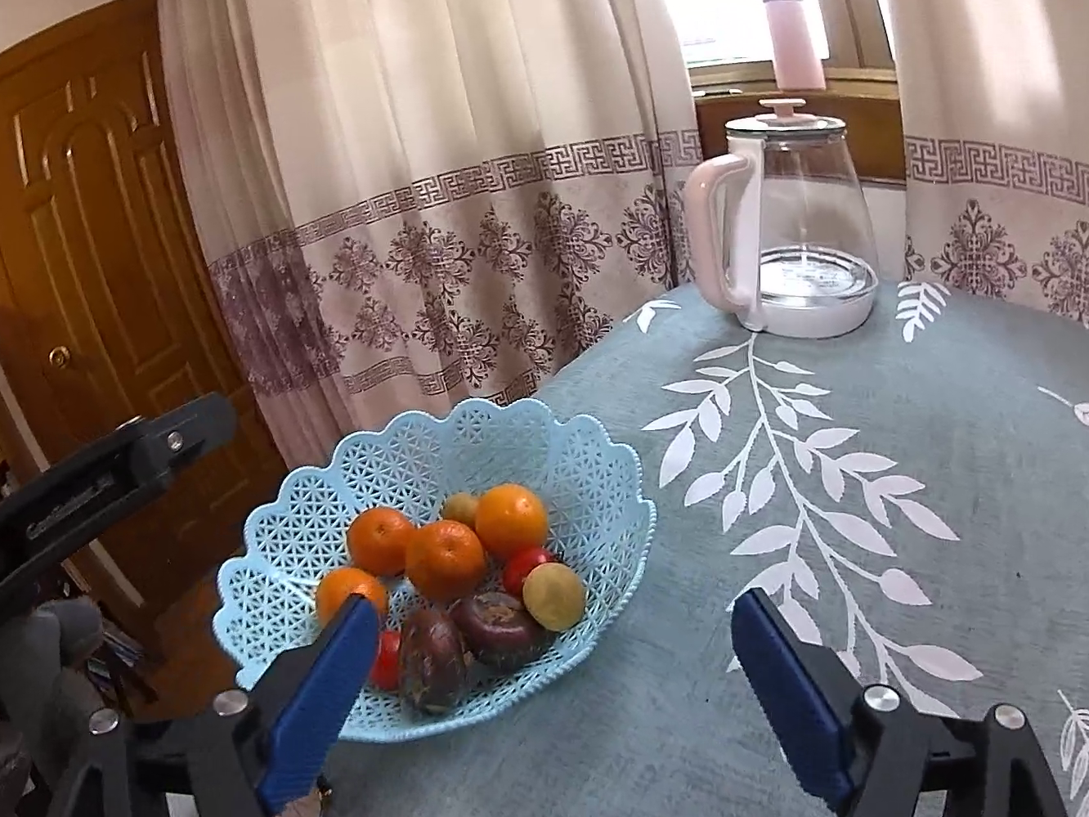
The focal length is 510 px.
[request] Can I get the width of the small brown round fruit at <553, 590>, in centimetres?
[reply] approx. 2.9 centimetres
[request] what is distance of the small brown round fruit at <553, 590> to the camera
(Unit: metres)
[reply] approx. 0.205 metres
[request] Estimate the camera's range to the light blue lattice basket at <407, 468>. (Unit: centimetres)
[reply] approx. 31.1 centimetres
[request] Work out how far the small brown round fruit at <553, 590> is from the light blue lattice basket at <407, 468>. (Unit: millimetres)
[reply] approx. 149 millimetres
